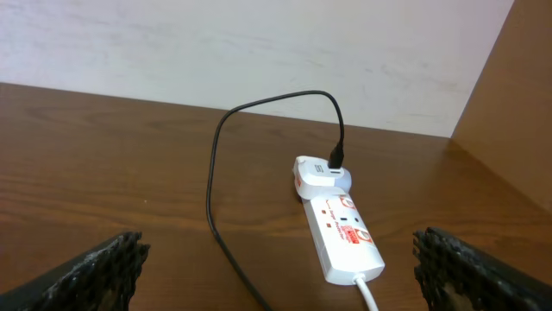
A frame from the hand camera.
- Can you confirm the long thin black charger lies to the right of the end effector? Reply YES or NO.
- YES
